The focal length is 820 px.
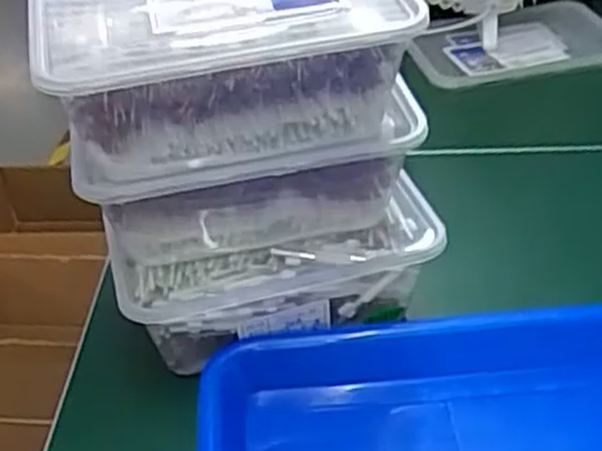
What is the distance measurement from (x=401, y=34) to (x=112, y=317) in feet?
0.69

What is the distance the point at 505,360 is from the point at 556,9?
1.499ft

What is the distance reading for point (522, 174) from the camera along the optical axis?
603 millimetres

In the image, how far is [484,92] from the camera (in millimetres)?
673

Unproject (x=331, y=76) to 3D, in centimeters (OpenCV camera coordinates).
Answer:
(1.4, -6.7, 38.0)

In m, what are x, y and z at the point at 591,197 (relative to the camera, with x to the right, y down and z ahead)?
(0.211, -0.019, 0.608)

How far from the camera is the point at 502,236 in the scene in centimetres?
62.4

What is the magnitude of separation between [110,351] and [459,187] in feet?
0.96

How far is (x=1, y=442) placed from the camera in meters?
0.88

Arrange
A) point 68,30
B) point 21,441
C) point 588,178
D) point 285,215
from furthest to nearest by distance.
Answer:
point 21,441 → point 588,178 → point 285,215 → point 68,30

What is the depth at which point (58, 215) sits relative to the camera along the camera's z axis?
1199 mm

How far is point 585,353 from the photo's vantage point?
415 mm

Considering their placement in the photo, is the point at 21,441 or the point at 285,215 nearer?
the point at 285,215

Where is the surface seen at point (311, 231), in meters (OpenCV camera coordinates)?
(0.005, 0.003, 0.429)

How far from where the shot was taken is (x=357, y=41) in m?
0.35

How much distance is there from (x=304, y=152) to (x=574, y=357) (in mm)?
172

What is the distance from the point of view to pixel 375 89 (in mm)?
402

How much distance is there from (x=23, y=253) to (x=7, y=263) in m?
0.03

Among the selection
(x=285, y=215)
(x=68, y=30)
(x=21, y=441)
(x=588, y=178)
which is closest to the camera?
(x=68, y=30)

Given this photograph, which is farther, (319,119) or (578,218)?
(578,218)

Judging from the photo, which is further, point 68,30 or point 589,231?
point 589,231

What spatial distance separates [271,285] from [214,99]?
9.4 centimetres

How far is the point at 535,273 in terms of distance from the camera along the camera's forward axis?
24.92 inches
